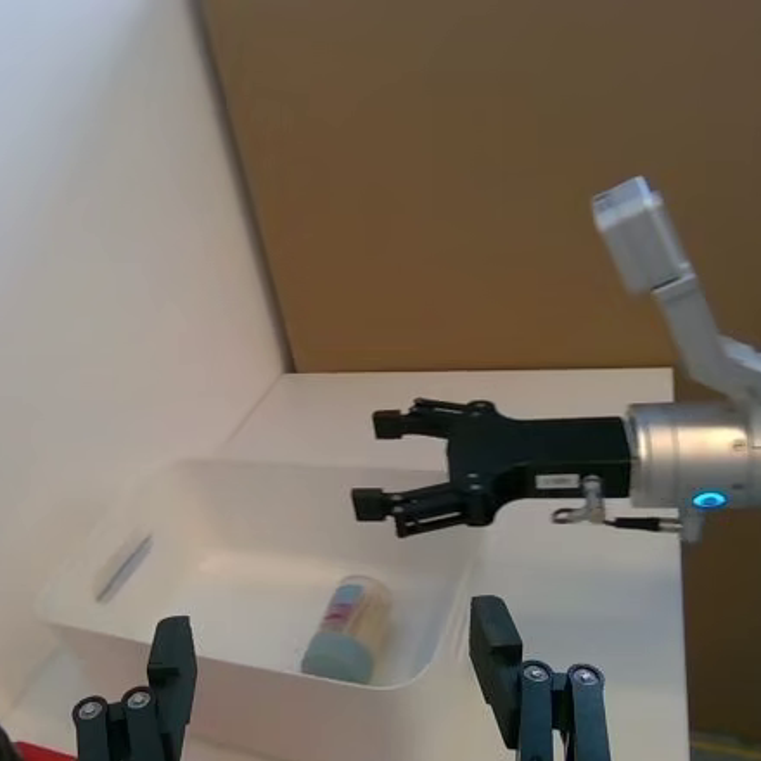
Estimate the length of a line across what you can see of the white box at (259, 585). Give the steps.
True size ≈ 21.8 cm
Edge pixels: (249, 750), (268, 463)
Apparent size = √((268 − 249)² + (750 − 463)²) = 288 px
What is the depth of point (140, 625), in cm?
57.9
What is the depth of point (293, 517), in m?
0.591
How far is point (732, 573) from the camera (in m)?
0.855
